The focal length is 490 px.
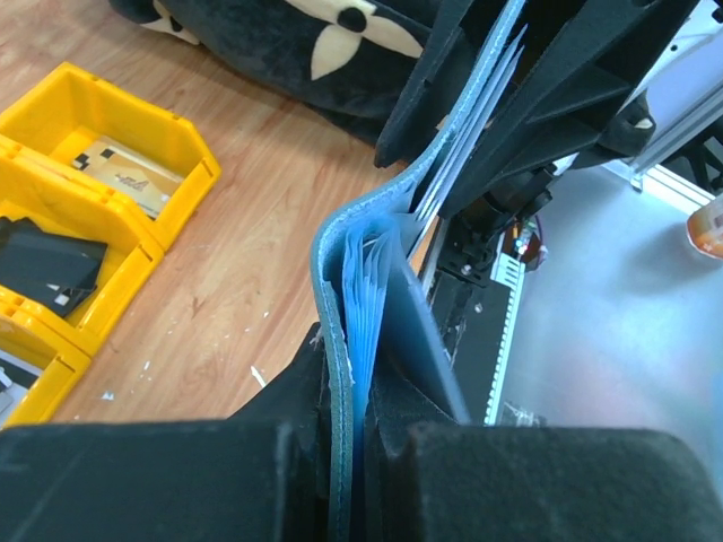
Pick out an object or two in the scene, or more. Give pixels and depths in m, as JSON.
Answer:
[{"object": "grey metal plate", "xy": [634, 328], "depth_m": 0.677}]

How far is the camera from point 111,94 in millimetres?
485

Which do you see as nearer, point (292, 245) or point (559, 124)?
point (559, 124)

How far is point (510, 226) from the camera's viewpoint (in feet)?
2.252

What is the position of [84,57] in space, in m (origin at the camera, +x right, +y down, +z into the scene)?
(-0.339, -0.262, 0.587)

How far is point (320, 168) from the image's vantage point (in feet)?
2.053

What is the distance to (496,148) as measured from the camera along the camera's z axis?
0.149m

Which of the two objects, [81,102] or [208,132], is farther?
[208,132]

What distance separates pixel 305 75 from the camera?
0.553 metres

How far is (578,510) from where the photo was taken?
0.031 m

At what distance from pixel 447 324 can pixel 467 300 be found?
45 millimetres

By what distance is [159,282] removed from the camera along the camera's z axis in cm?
48.9

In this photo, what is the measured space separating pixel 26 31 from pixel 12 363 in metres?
0.422

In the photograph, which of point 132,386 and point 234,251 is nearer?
point 132,386

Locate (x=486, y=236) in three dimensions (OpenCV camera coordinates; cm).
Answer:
(16.2, -4.5, 63.7)

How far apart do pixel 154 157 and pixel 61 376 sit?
261mm

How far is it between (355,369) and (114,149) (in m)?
0.544

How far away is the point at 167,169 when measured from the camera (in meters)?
0.543
